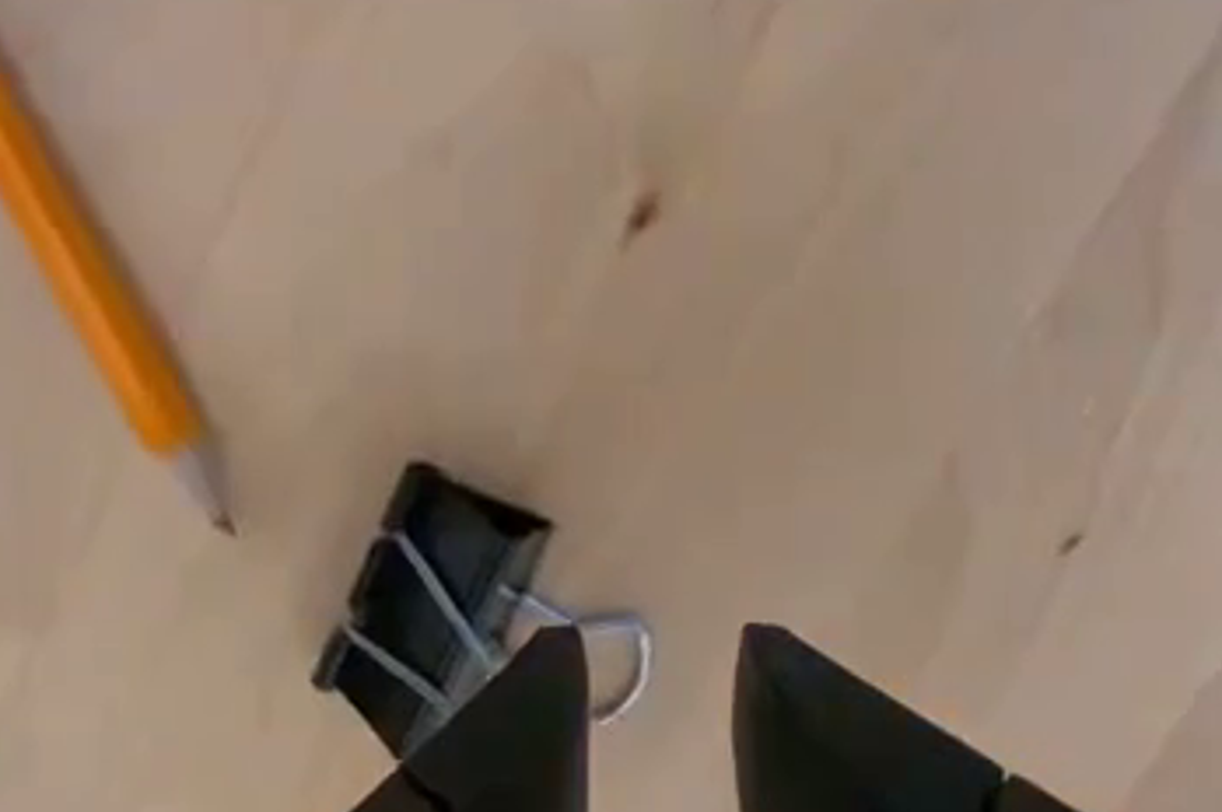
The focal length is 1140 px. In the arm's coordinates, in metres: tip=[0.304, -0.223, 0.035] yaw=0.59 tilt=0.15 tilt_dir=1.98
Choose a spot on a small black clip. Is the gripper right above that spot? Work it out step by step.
Small black clip: at (435, 603)
Spot straight below the gripper: (596, 561)
Gap right in the image: about -0.020 m
Gap up in the image: about -0.005 m
Image right, in the arm's axes = (cos(yaw), sin(yaw)) = (cos(0.59), sin(0.59)) = (0.831, 0.556)
Image up, in the arm's axes = (-sin(yaw), cos(yaw)) = (-0.556, 0.831)
Move = gap right * image right + gap up * image up = -0.020 * (0.831, 0.556) + (-0.005) * (-0.556, 0.831) = (-0.014, -0.015) m
New position = tip + move = (0.304, -0.223) + (-0.014, -0.015) = (0.290, -0.238) m
Length of the move = sqrt((-0.014)^2 + (-0.015)^2) = 0.021 m
Lined up (within 0.02 m)? 0.021 >= 0.02, so no
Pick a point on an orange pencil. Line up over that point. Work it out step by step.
Orange pencil: at (12, 145)
Spot straight below the gripper: (596, 561)
Gap right in the image: about -0.070 m
Gap up in the image: about 0.053 m
Image right, in the arm's axes = (cos(yaw), sin(yaw)) = (cos(0.59), sin(0.59)) = (0.831, 0.556)
Image up, in the arm's axes = (-sin(yaw), cos(yaw)) = (-0.556, 0.831)
Move = gap right * image right + gap up * image up = -0.070 * (0.831, 0.556) + 0.053 * (-0.556, 0.831) = (-0.088, 0.005) m
New position = tip + move = (0.304, -0.223) + (-0.088, 0.005) = (0.216, -0.218) m
Length of the move = sqrt((-0.088)^2 + 0.005^2) = 0.088 m
Lined up before moving (within 0.02 m)? 0.088 >= 0.02, so no
